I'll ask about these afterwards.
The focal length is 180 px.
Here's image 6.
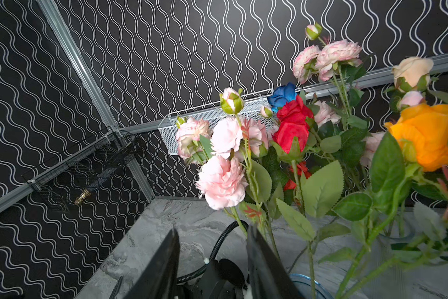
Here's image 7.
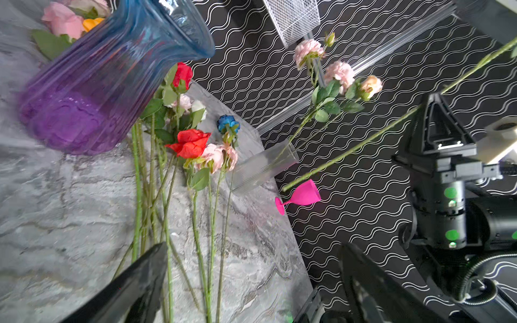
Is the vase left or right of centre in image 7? left
